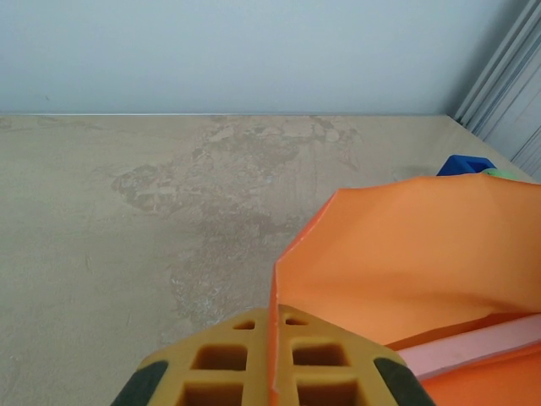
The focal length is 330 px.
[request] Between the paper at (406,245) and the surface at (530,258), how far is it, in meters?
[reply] I'd say 0.05 meters.
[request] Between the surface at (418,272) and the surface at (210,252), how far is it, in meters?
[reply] I'd say 0.22 meters.
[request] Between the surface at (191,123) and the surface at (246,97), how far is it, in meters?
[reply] I'd say 0.15 meters.
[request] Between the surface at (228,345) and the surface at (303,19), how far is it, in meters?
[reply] I'd say 0.55 meters.
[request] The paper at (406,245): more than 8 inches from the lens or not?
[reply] nope
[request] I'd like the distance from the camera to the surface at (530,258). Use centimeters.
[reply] The depth is 11 centimeters.
